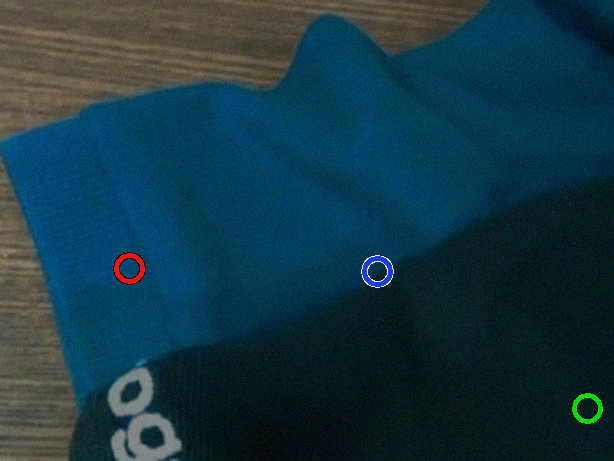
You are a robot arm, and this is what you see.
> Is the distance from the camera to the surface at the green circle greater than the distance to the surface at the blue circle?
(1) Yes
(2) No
2
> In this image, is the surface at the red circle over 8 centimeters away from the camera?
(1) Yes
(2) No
1
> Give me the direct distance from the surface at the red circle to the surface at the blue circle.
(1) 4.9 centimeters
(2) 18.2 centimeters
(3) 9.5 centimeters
1
